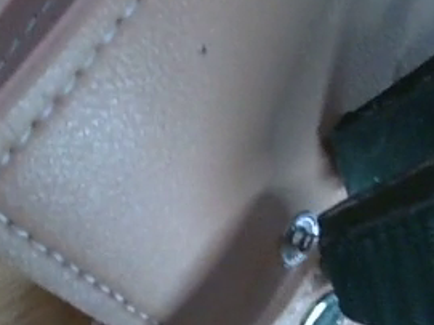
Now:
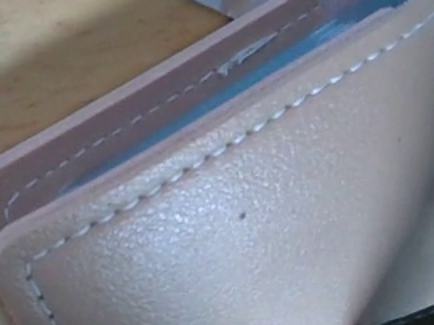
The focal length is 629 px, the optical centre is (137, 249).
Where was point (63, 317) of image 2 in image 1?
moved
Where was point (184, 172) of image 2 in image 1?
moved
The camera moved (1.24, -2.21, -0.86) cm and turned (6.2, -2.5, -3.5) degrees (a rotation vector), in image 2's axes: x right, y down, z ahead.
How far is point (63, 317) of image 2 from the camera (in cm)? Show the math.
Match in image 1: it moved, so can't triangulate
Depth ≈ 7.1 cm
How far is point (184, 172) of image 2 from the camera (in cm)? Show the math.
Match in image 1: it moved, so can't triangulate
Depth ≈ 7.1 cm
